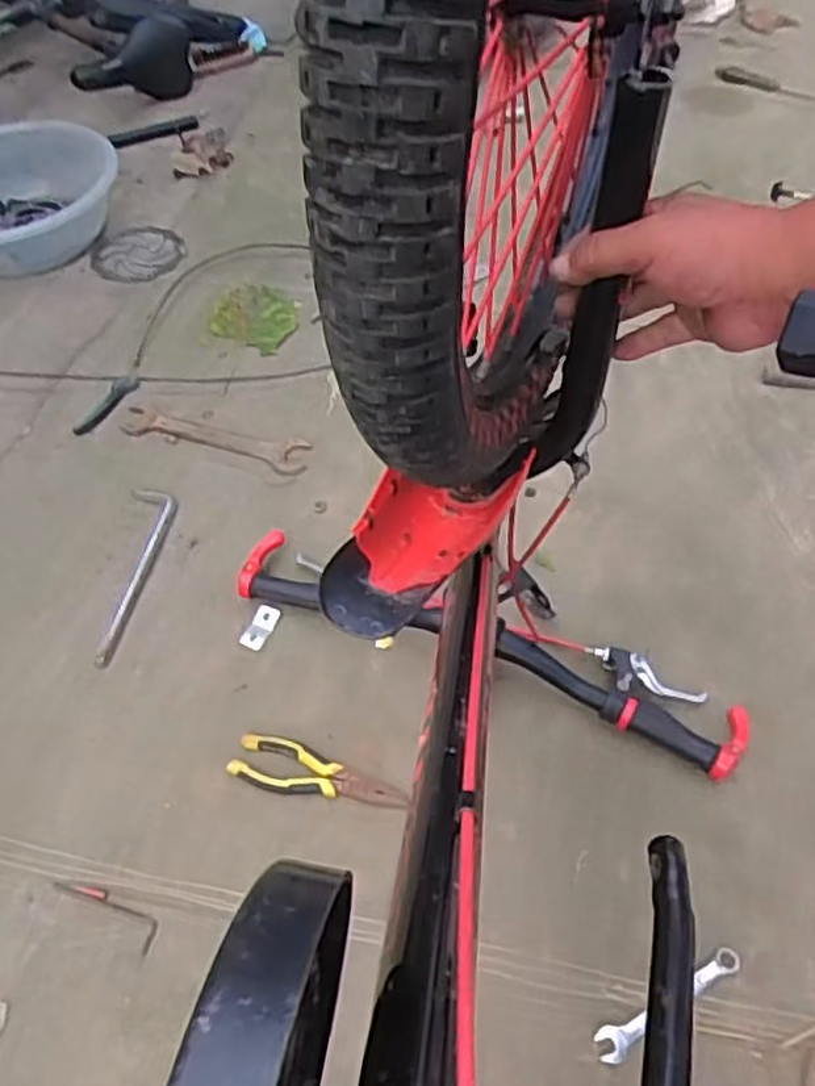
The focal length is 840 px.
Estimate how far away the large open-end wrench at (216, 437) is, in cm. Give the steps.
Edge pixels: (121, 424), (306, 461)
Physical size across the view ≈ 25.0 cm
Size in the image = √((306 − 121)² + (461 − 424)²) = 189 px
Depth = focal length × physical size ÷ size in the image = 840 × 25.0 ÷ 189 = 111.1 cm
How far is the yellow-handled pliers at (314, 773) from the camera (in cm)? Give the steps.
Edge pixels: (231, 760), (405, 810)
Physical size across the view ≈ 17.8 cm
Size in the image = √((405 − 231)² + (810 − 760)²) = 181 px
Depth = focal length × physical size ÷ size in the image = 840 × 17.8 ÷ 181 = 82.6 cm
